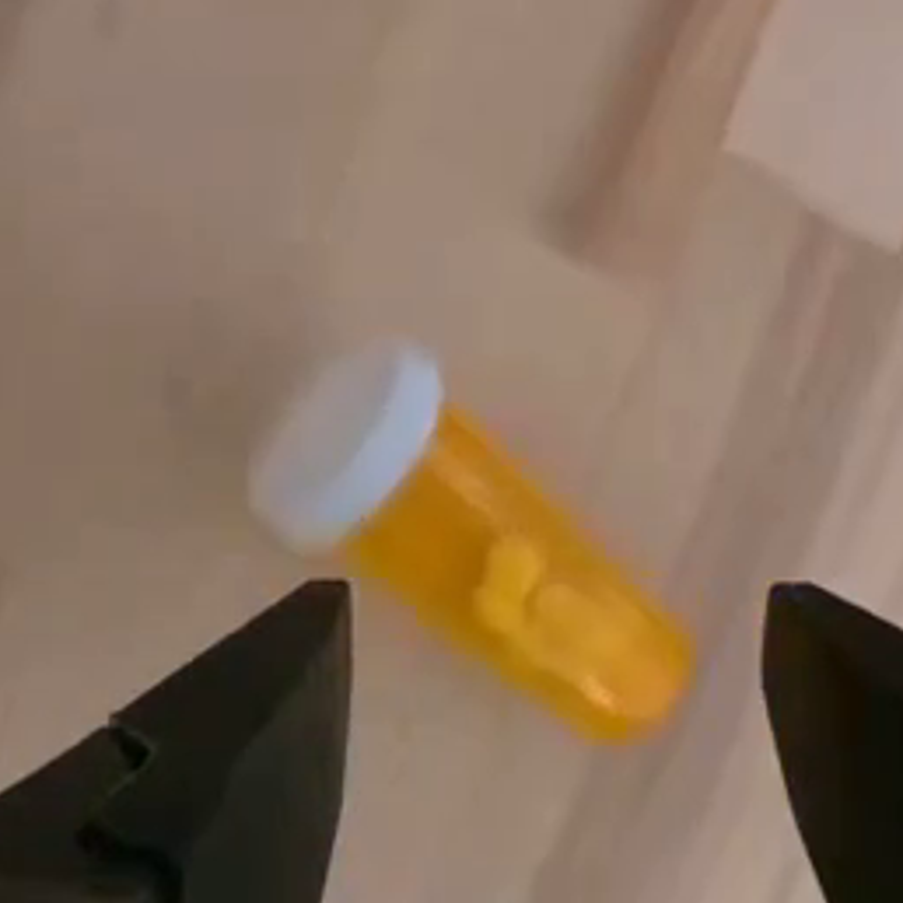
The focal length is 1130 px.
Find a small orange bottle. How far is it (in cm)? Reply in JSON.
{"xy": [390, 491], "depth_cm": 13.3}
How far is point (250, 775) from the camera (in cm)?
7.0
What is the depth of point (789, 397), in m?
0.18
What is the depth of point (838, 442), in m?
0.19
